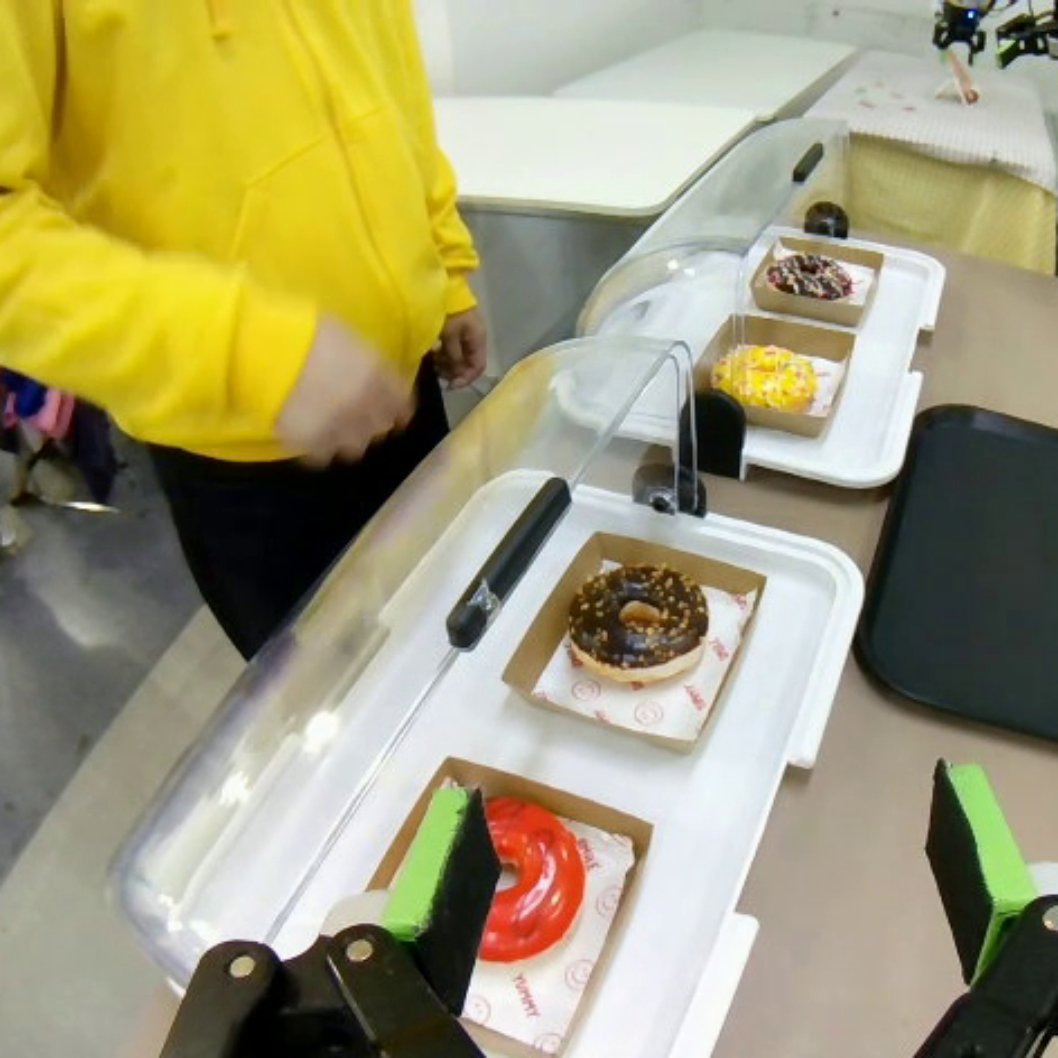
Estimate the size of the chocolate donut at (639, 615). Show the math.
Actual size ≈ 8.8 cm
Edges: (570, 624), (707, 624)
Size in the image = 707 - 570 = 137 px
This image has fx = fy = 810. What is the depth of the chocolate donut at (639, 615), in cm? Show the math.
Distance from the camera = focal length × actual size / size in the image = 810 × 8.8 / 137 = 52.0 cm
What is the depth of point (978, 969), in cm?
9.8
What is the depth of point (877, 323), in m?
0.834
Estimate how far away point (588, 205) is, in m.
1.105
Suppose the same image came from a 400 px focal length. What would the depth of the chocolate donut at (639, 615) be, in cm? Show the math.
Distance from the camera = focal length × actual size / size in the image = 400 × 8.8 / 137 = 25.7 cm
